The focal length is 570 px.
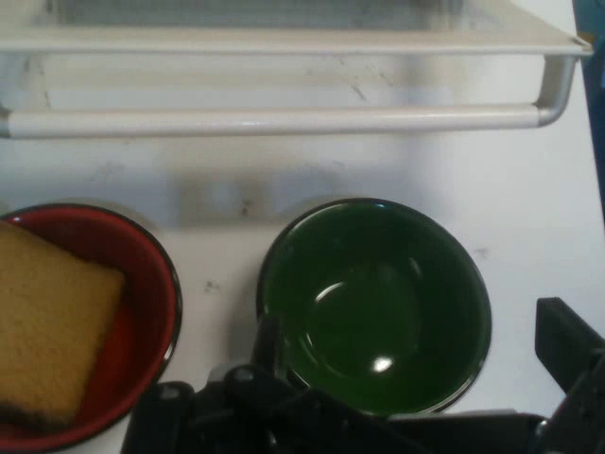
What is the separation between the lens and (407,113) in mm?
368

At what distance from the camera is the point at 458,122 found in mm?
371

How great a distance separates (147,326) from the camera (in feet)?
1.23

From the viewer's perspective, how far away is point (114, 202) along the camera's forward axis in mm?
449

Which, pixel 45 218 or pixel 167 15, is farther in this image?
pixel 167 15

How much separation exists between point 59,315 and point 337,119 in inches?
8.19

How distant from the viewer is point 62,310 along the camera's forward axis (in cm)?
35.1

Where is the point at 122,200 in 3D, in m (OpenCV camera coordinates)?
(-0.142, -0.020, 0.450)

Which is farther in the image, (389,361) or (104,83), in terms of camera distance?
(104,83)

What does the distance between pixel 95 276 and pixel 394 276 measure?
212 millimetres

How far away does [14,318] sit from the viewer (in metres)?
0.34

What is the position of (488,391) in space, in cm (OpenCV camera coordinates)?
(13.1, 11.7, 40.8)

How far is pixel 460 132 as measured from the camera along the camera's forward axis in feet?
1.71

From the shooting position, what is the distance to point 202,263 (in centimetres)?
43.3

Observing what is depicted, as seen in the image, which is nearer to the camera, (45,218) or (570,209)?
(45,218)

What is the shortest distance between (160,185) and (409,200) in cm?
20.6

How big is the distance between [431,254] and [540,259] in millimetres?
113

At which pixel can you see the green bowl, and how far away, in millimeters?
[376,305], 425 millimeters
